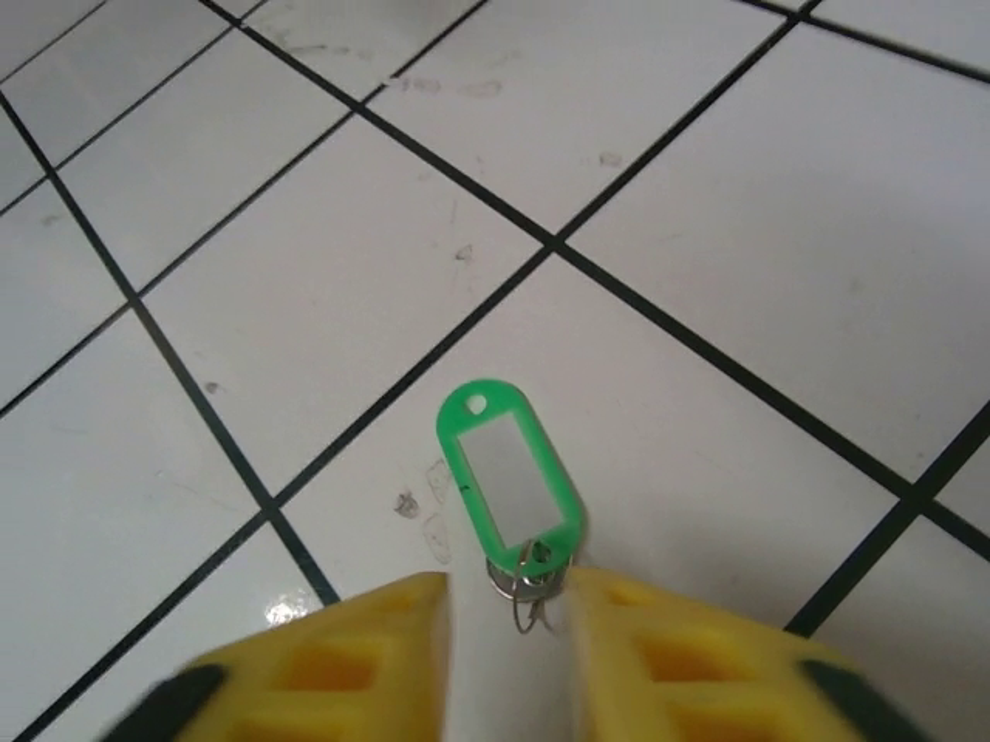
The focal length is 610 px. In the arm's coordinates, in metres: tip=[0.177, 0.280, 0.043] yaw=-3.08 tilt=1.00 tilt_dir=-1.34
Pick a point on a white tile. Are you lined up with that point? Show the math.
White tile: pixel (650, 464)
Where the gripper would land if lowered vertically: (551, 630)
Gap right in the image ≈ 0.024 m
Gap up in the image ≈ 0.032 m
Image right, in the arm's axes = (cos(yaw), sin(yaw)) = (cos(-3.08), sin(-3.08)) = (-0.998, -0.062)
Image up, in the arm's axes = (-sin(yaw), cos(yaw)) = (0.062, -0.998)
Move = gap right · image right + gap up · image up = 0.024 · (-0.998, -0.062) + 0.032 · (0.062, -0.998) = (-0.022, -0.033) m
New position = tip + move = (0.177, 0.280) + (-0.022, -0.033) = (0.155, 0.247) m
Length of the move = √((-0.022)² + (-0.033)²) = 0.040 m
Lined up (within 0.02 m)? 0.040 ≥ 0.02, so no
